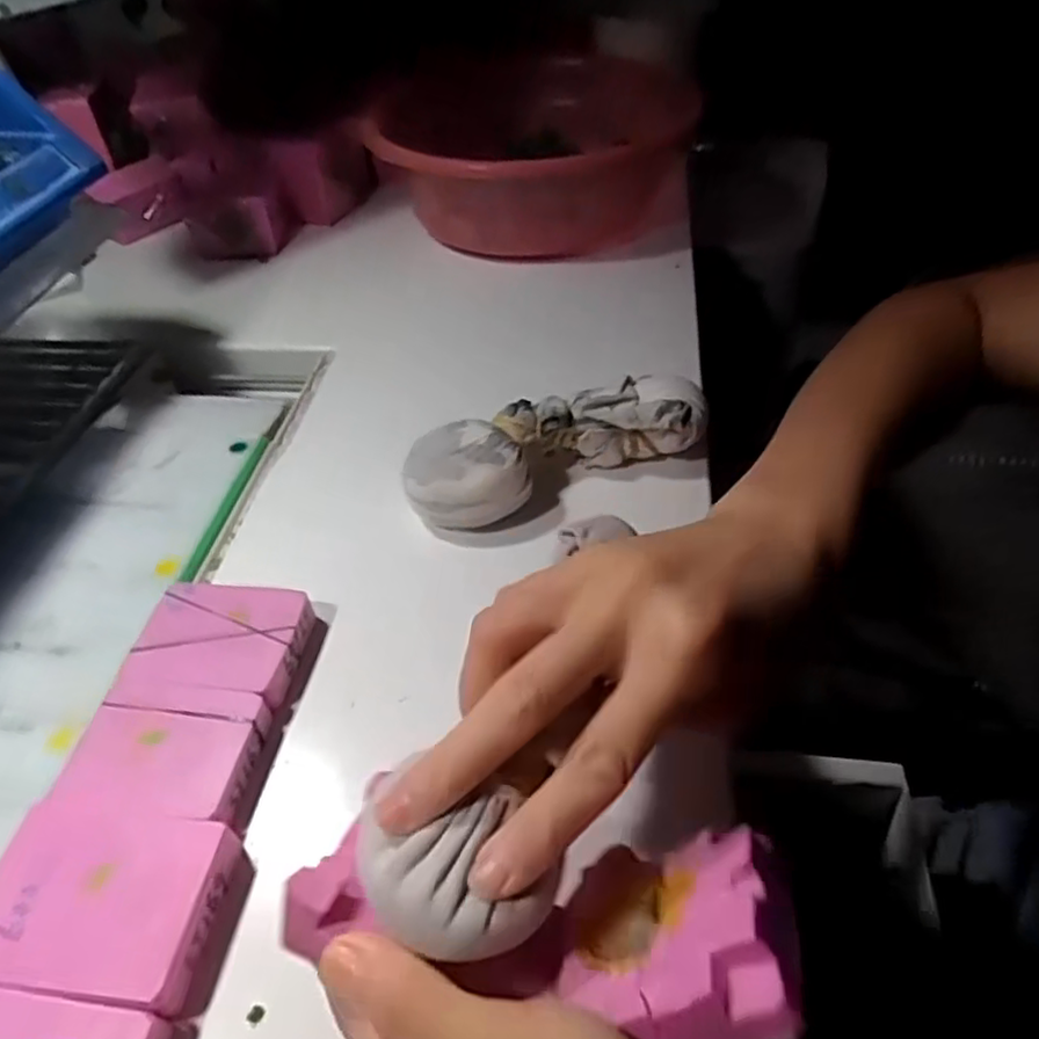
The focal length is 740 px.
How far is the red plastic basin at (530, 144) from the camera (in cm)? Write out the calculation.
Endpoints: (362, 123), (698, 121)
True span ≈ 28.3 cm
Span in the image = √((698 − 362)² + (123 − 121)²) = 336 px
Depth = focal length × true span ÷ span in the image = 740 × 28.3 ÷ 336 = 62.3 cm
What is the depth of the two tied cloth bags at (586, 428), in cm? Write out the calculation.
Endpoints: (405, 494), (702, 393)
True span ≈ 17.0 cm
Span in the image = √((702 − 405)² + (494 − 393)²) = 314 px
Depth = focal length × true span ÷ span in the image = 740 × 17.0 ÷ 314 = 40.1 cm
